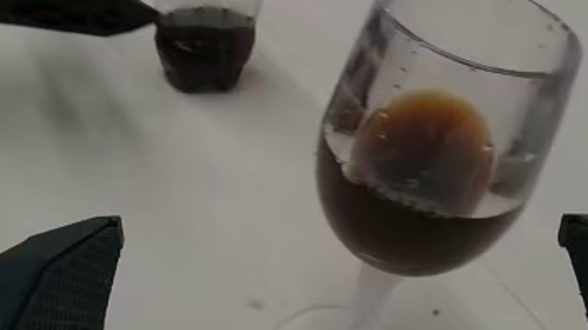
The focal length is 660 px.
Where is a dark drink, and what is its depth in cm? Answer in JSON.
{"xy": [205, 44], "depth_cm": 39.1}
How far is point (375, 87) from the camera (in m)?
0.18
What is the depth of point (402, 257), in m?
0.20
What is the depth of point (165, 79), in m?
0.43
